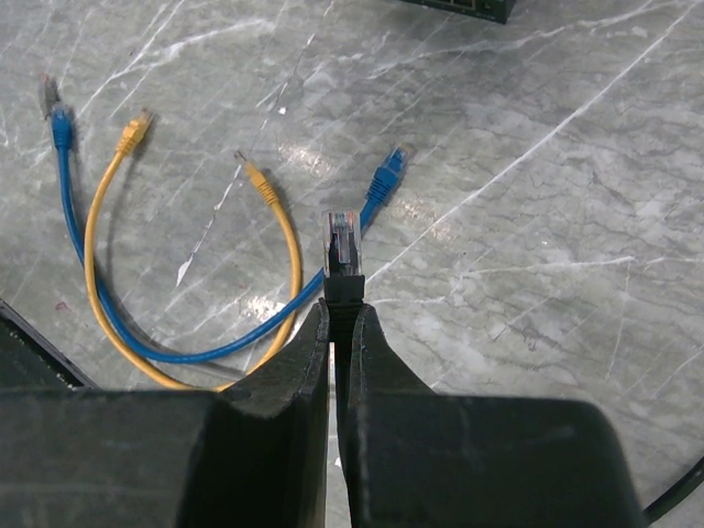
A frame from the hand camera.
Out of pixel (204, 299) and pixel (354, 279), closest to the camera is pixel (354, 279).
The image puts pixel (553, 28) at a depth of 266 mm.
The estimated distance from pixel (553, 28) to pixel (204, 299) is 296 mm.
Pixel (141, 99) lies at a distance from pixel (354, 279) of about 317 mm.
